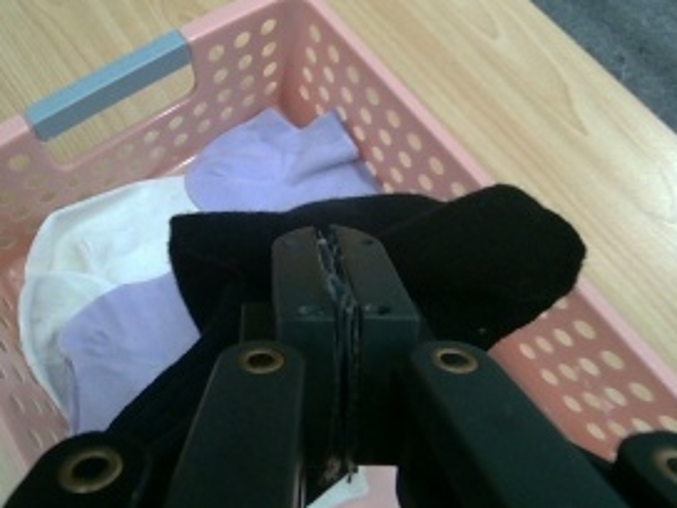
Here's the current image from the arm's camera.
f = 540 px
Prompt: the depth at point [182, 145] in cm? Round it. Tell me briefly.
Response: That's 29 cm.

Prompt: please estimate depth for point [150, 292]
Measure in cm. Round it. Tell me briefly.
Response: 27 cm from the camera.

Prompt: Which object has the greater depth, point [95, 424] or point [135, 175]? Tell me briefly.
Response: My answer is point [135, 175].

Prompt: depth of point [601, 434]
Measure in cm. Round it. Tell me briefly.
Response: It's roughly 26 cm from the lens.

Prompt: Which sits further from the lens, point [327, 409] or point [650, 200]? Tell me briefly.
Response: Point [650, 200] is further.

